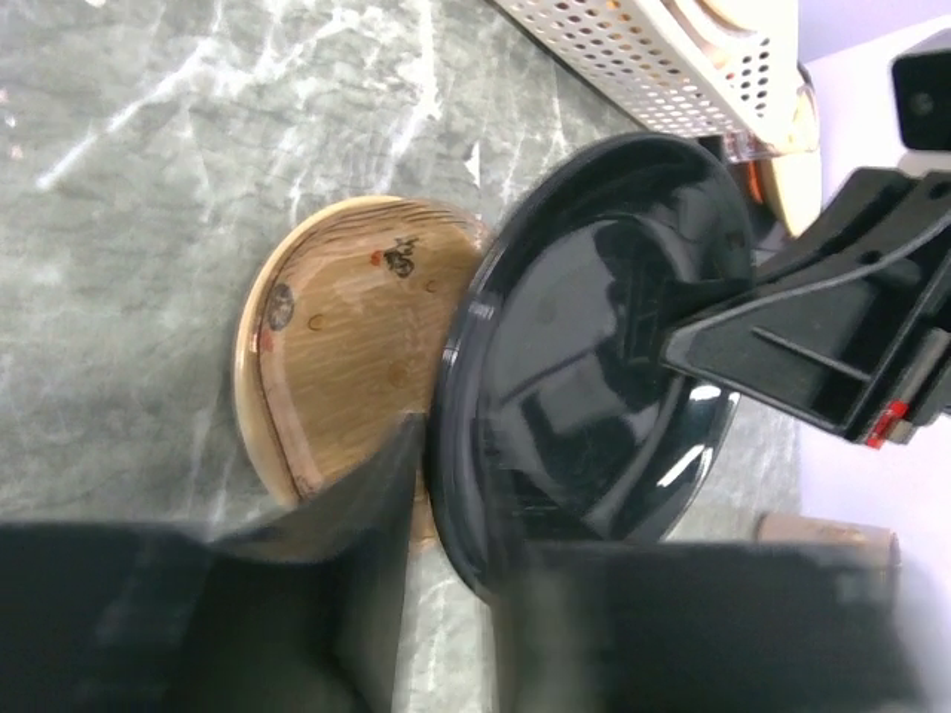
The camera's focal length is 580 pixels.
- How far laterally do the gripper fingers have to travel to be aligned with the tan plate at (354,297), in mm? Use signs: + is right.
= -46
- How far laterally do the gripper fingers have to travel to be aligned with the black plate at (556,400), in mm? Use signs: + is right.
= 33
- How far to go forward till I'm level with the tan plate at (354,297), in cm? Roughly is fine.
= 10
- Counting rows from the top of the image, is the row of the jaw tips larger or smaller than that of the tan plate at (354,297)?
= larger
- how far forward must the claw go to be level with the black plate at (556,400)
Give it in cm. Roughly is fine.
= 3
